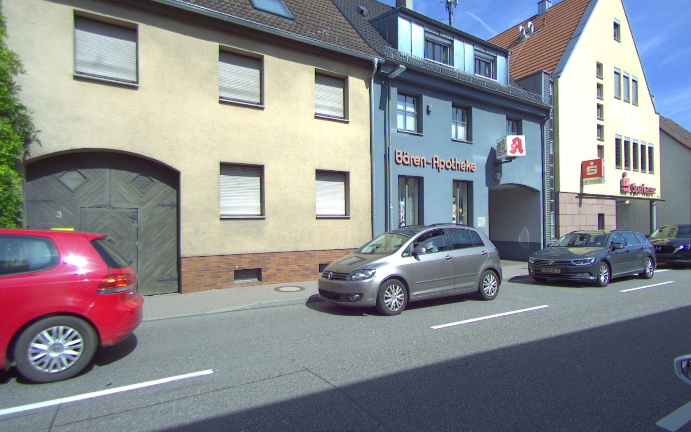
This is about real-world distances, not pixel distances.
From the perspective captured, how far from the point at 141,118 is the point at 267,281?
4.49 m

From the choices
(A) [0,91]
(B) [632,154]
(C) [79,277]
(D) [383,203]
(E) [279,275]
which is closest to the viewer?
(C) [79,277]

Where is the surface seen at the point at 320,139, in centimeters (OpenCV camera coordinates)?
(-76, -209, 972)

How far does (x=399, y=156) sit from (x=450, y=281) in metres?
5.15

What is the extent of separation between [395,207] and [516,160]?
21.6ft

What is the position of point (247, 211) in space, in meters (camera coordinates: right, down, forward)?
(-2.53, -0.18, 8.88)

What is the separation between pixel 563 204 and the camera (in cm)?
1616

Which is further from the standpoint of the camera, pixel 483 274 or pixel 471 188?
pixel 471 188

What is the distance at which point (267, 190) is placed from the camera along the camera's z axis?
8.94 meters

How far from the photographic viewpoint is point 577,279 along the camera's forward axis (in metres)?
9.95

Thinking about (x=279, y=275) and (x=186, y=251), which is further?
(x=279, y=275)

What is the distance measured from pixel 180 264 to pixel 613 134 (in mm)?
21527

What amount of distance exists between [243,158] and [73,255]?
530cm

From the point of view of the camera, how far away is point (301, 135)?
9409mm

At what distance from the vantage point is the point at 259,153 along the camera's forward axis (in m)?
8.81

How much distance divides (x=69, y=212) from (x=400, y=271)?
21.8ft

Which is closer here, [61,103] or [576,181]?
[61,103]

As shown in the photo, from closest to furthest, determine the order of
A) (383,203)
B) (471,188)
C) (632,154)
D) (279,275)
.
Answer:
1. (279,275)
2. (383,203)
3. (471,188)
4. (632,154)

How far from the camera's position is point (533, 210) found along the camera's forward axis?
15242 mm

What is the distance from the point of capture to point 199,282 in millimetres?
8094

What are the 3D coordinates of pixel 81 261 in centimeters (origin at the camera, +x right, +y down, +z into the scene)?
(-275, 42, 365)

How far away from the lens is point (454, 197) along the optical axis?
1283 centimetres

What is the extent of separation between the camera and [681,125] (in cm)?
3530
